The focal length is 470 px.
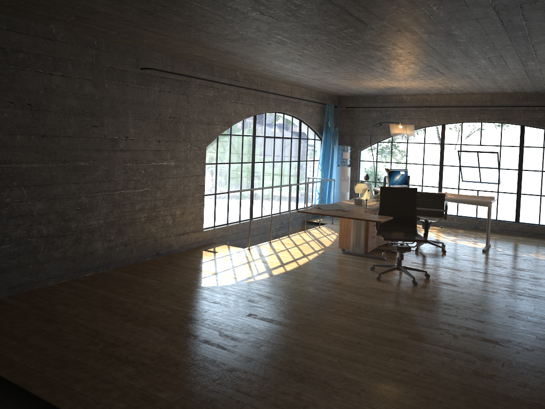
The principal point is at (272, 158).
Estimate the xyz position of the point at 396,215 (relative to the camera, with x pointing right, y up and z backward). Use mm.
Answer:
(1485, -682, -5615)

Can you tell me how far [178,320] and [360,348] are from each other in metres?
1.47

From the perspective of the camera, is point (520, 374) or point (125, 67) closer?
point (520, 374)

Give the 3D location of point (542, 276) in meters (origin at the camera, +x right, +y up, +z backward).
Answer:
(3.25, -1.42, -5.67)

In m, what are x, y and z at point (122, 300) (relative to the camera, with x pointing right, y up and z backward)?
(-1.36, -1.29, -4.26)

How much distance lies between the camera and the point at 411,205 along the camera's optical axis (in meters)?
5.58

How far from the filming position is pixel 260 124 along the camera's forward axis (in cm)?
3870

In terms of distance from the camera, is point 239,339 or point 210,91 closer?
point 239,339

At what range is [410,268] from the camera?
17.7 ft

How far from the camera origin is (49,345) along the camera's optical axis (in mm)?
3298

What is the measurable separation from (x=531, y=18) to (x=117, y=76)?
158 inches

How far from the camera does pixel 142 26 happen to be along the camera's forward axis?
14.3ft

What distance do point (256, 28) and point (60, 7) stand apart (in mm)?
1646

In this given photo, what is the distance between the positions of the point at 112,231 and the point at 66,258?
60 centimetres

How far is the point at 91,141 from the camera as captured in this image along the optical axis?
4934mm

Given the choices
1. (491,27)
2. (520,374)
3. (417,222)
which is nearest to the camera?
(520,374)

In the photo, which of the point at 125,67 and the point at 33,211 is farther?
the point at 125,67

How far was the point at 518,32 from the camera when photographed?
13.3 ft

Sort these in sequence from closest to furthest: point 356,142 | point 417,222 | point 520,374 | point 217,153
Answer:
point 520,374 → point 217,153 → point 417,222 → point 356,142

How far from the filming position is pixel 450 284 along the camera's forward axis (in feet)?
16.9

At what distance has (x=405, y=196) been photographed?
5.59 metres

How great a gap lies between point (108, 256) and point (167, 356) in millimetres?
2275

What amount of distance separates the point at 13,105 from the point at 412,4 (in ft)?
11.5
